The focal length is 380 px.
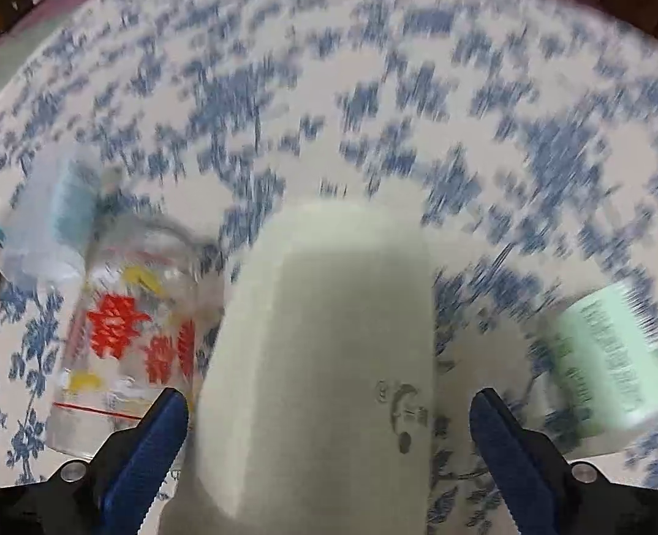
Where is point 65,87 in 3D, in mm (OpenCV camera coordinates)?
(-284, -201, 301)

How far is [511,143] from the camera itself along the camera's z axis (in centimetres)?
21.0

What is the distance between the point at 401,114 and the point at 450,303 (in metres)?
0.127

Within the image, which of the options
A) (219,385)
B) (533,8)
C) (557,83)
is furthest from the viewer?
(533,8)

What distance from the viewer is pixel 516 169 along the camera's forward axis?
0.663ft

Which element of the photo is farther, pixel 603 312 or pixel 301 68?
pixel 301 68

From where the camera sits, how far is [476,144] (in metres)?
0.211

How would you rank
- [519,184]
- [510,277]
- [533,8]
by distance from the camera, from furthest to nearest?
[533,8], [519,184], [510,277]

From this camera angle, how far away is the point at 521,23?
10.72 inches

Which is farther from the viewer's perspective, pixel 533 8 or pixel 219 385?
pixel 533 8

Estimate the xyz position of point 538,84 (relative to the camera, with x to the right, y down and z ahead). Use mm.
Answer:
(160, -144, 234)

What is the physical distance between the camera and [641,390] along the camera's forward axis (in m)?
0.099

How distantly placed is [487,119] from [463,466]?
0.205 m

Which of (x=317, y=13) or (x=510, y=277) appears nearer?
(x=510, y=277)

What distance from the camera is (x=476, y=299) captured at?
17.3 centimetres

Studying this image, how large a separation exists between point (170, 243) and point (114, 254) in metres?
0.025

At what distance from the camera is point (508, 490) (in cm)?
7.8

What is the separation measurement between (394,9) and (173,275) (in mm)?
304

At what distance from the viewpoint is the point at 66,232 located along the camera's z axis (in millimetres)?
175

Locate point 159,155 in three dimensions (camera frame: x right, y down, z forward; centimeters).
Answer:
(-11.5, -7.7, 23.1)

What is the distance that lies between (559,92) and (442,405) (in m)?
0.248

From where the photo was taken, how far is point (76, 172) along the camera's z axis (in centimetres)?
18.6

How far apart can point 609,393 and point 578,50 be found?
0.322 m
